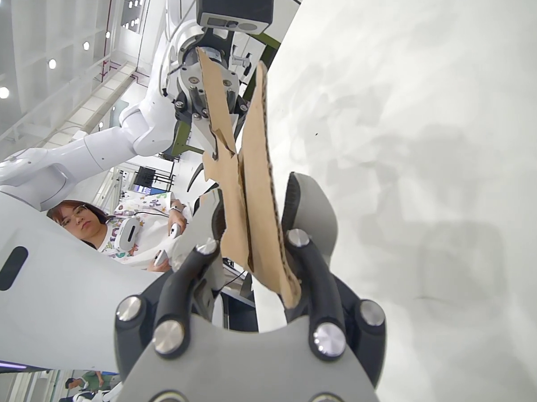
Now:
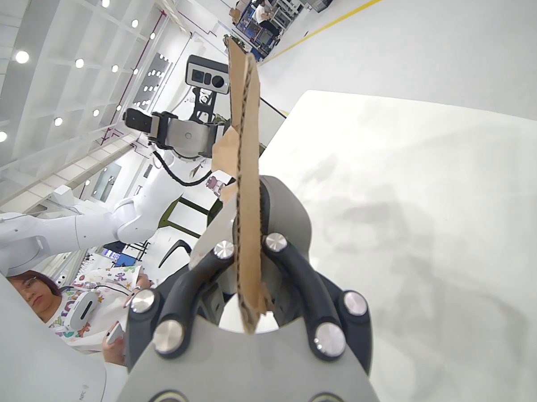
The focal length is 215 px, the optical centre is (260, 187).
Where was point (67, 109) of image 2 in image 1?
[56, 48]
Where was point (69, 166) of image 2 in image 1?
[78, 110]
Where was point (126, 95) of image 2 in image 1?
[112, 17]
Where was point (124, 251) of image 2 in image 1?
[153, 185]
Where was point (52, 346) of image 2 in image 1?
[103, 263]
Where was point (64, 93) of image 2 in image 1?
[48, 29]
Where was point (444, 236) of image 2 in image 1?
out of view
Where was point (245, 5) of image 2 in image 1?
out of view
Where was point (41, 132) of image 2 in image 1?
[40, 79]
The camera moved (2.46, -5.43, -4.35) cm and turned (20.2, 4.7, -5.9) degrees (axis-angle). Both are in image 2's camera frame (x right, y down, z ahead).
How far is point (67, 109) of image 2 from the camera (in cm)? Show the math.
In image 1: (56, 48)
Lens distortion: too large to triangulate
Estimated depth ~ 466.2 cm
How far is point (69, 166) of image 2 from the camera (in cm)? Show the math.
In image 1: (78, 110)
Lens distortion: too large to triangulate
Estimated depth ~ 522.0 cm
